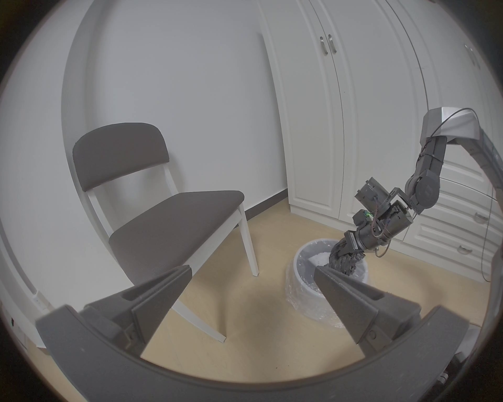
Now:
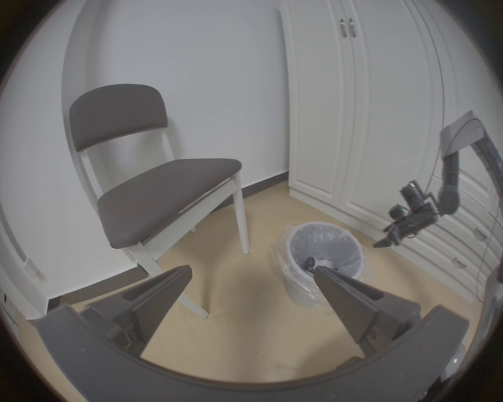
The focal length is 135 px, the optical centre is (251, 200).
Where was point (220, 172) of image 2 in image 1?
[226, 206]
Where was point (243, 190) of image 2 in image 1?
[246, 214]
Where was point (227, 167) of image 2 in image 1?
[231, 200]
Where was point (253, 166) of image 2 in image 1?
[253, 188]
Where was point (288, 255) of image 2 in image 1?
[295, 272]
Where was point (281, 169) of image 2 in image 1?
[280, 188]
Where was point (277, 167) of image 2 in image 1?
[275, 186]
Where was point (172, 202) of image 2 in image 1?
[188, 242]
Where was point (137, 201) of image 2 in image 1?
[153, 241]
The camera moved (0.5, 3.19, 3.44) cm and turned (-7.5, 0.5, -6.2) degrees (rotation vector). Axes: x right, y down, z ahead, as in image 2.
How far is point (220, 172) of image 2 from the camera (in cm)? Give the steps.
In image 1: (226, 206)
Lens distortion: small
With the camera's turn undone = (226, 206) rotated by (7.5, -0.5, 6.2) degrees = (225, 186)
Shift in y = 186 - 172 = 14 px
Pixels from centre = 186 - 200 = -14 px
Depth = (focal length * move down - pixels from centre * move ahead) / shift = (135 * 3.19 - (-14) * 3.44) / 14 = (430.65 - (-48.16)) / 14 = 478.81 / 14 = 34.2 cm
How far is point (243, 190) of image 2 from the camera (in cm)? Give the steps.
In image 1: (246, 214)
Lens distortion: small
With the camera's turn undone = (246, 214) rotated by (7.5, -0.5, 6.2) degrees = (244, 196)
Shift in y = 196 - 190 = 6 px, too small to triangulate
Estimated depth ~ 103.2 cm
